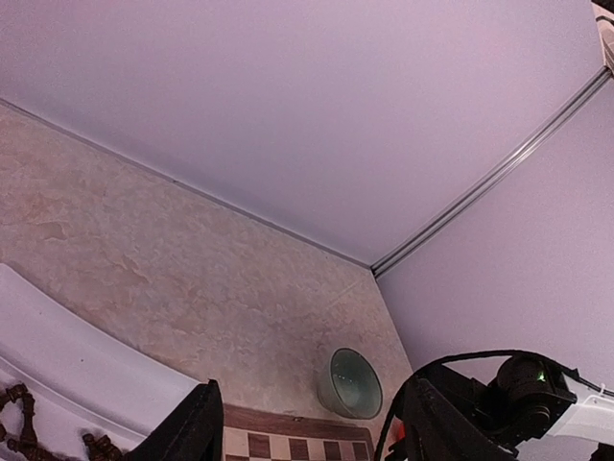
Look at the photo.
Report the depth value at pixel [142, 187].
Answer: Roughly 50.0 cm.
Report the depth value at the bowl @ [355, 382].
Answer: Roughly 51.2 cm.
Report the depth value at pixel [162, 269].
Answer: Roughly 43.6 cm.
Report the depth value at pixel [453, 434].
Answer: Roughly 6.1 cm.
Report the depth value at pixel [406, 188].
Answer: Roughly 79.3 cm.
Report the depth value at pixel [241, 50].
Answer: Roughly 46.9 cm.
